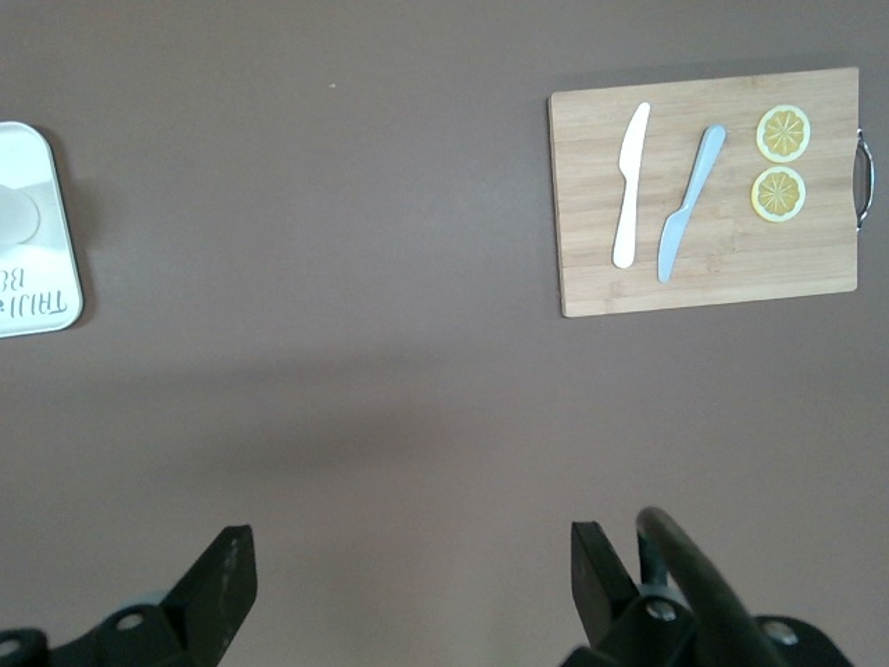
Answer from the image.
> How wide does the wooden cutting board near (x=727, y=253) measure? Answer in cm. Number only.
32.6
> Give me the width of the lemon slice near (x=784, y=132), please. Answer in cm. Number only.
5.9
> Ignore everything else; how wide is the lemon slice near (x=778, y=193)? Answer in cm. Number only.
5.9
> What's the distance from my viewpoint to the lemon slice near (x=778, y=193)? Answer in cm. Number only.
58.0
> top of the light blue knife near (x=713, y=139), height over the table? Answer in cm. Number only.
1.8
